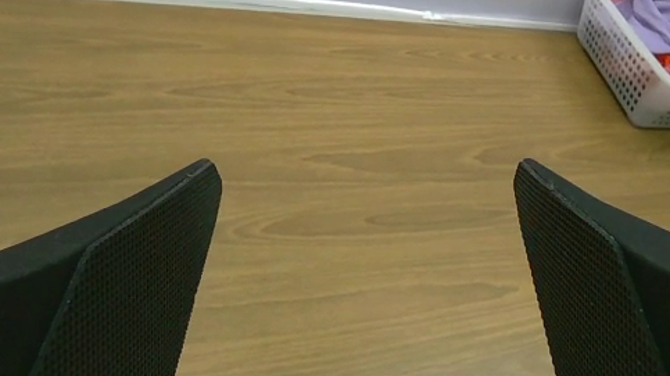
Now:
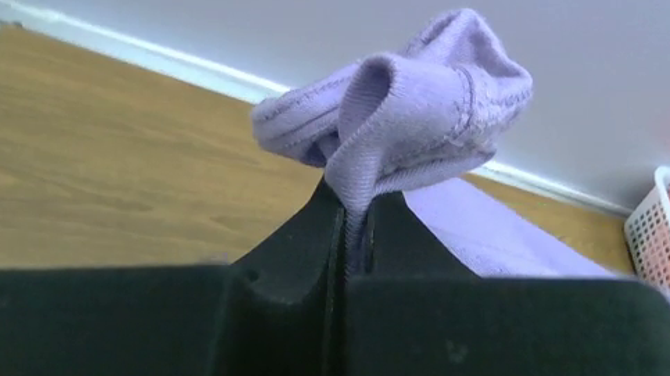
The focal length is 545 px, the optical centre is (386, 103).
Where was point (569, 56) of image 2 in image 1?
out of view
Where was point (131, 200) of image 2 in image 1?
[89, 90]
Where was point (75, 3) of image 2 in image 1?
out of view
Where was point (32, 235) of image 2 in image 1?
[6, 127]
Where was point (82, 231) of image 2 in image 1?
[50, 117]
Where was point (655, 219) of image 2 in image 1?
[594, 12]
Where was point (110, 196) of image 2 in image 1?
[69, 90]
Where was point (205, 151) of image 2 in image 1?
[150, 46]
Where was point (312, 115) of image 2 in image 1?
out of view
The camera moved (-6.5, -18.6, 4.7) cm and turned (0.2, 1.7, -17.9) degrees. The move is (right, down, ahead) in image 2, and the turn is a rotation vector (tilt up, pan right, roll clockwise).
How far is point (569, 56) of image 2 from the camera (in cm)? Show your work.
In image 1: out of view, so can't triangulate
Depth by eye: about 59.5 cm
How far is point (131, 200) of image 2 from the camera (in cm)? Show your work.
In image 1: (89, 90)
Lens distortion: small
Corrected for the turn = (89, 90) rotated by (-0.2, -1.7, 17.9) degrees = (87, -3)
Shift in y = -3 - 200 = -203 px
Pixels from centre = -3 - 103 = -106 px
Depth = (focal length * move down - pixels from centre * move ahead) / shift = (545 * (-18.6) - (-106) * 4.7) / (-203) = (-10137 - (-498.2)) / (-203) = -9638.8 / (-203) = 47.5 cm
